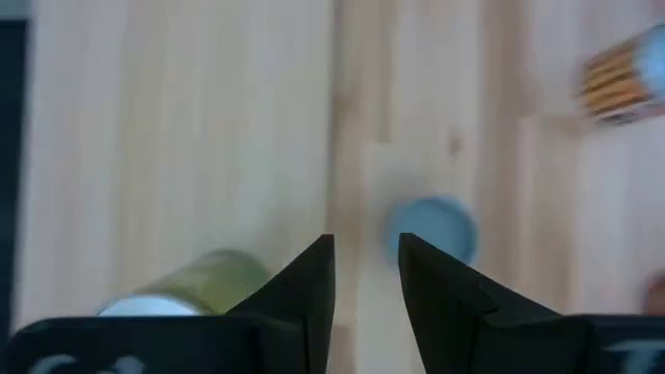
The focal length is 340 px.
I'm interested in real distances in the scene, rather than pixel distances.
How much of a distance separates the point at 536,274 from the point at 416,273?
237 millimetres

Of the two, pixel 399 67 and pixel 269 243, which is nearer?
pixel 269 243

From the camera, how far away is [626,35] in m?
0.276

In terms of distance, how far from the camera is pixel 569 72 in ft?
0.903

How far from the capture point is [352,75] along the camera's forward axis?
10.82 inches

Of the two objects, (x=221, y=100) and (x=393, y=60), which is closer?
(x=221, y=100)

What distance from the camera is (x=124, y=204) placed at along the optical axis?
0.738 feet

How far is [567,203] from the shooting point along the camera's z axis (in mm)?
273

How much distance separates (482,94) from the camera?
0.901ft

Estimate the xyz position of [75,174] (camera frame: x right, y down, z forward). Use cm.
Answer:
(-17.6, -1.1, 22.5)

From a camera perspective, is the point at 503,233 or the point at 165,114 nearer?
the point at 165,114

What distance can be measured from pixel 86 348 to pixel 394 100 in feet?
0.873

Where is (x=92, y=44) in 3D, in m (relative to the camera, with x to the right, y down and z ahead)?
(-0.166, -0.100, 0.227)

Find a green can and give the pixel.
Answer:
[213, 281]

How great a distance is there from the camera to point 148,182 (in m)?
0.226

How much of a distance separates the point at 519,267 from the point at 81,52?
0.362 metres

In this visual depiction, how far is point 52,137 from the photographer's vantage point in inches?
8.88

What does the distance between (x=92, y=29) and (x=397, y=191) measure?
24.7 centimetres
